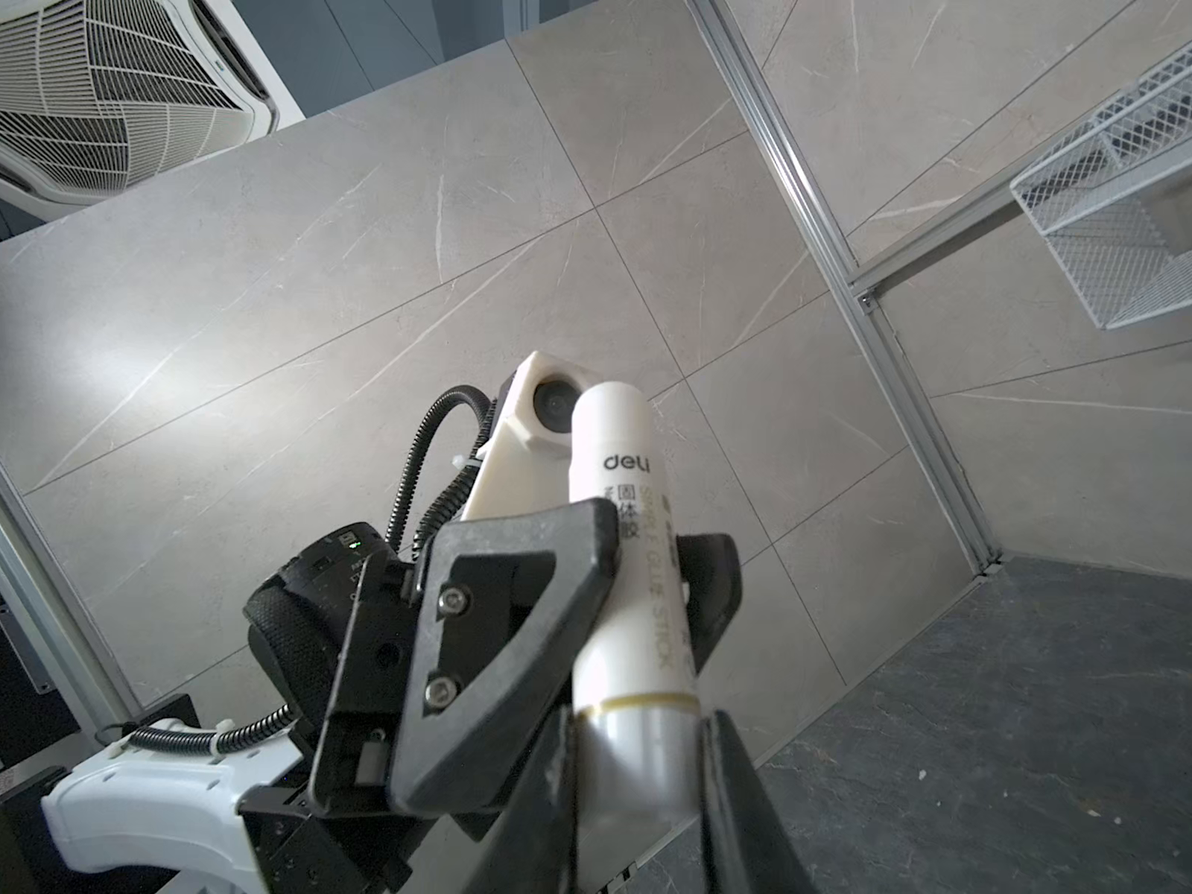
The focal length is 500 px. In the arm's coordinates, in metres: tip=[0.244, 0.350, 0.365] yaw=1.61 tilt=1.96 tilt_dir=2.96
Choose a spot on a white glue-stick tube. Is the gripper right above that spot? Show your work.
White glue-stick tube: at (633, 675)
Spot straight below the gripper: (638, 733)
Gap right in the image ≈ 0.006 m
Gap up in the image ≈ -0.005 m (measured parallel to the ground, though from here the point appears above the landing spot)
Image right, in the arm's axes = (cos(yaw), sin(yaw)) = (cos(1.61), sin(1.61)) = (-0.039, 0.999)
Image up, in the arm's axes = (-sin(yaw), cos(yaw)) = (-0.999, -0.039)
Move = gap right × image right + gap up × image up = 0.006 × (-0.039, 0.999) + (-0.005) × (-0.999, -0.039) = (0.005, 0.006) m
Goal = tip + move = (0.244, 0.350) + (0.005, 0.006) = (0.249, 0.356) m
Length of the move = √(0.005² + 0.006²) = 0.008 m
Lined up (within 0.02 m)? 0.008 < 0.02, so yes
